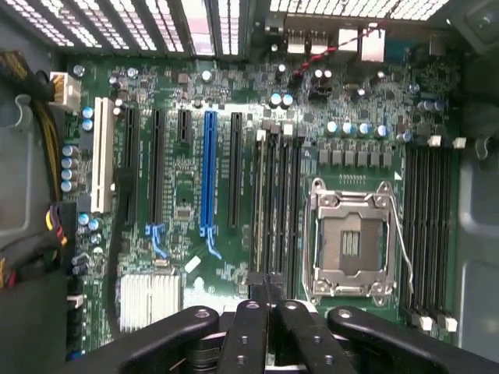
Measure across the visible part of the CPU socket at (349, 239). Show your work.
True span ~ 8.4 cm
Edges: (348, 295), (350, 192)
Span in the image = sqrt((350 - 348)**2 + (295 - 192)**2) = 103 px
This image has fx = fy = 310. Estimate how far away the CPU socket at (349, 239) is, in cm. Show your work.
Distance from the camera = focal length * true span / span in the image = 310 * 8.4 / 103 = 25.3 cm
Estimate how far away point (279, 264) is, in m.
0.246
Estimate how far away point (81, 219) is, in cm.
23.5
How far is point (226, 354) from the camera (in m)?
0.076
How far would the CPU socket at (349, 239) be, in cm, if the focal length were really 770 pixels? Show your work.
Distance from the camera = focal length * true span / span in the image = 770 * 8.4 / 103 = 62.8 cm
